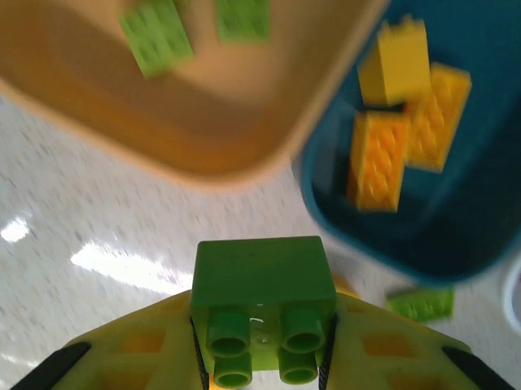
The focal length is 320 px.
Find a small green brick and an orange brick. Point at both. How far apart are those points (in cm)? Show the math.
Small green brick: at (152, 28), depth ≈ 17.3 cm
Orange brick: at (380, 133), depth ≈ 21.3 cm
Gap in the image plane ≈ 14.9 cm
Depth gap = 21.3 - 17.3 = 4.0 cm
Straight-line distance = √(gap in the image plane² + depth gap²) = √(14.9² + 4.0²) = 15.4 cm
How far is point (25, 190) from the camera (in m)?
0.20
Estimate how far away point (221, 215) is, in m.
0.23
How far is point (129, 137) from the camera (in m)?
0.17
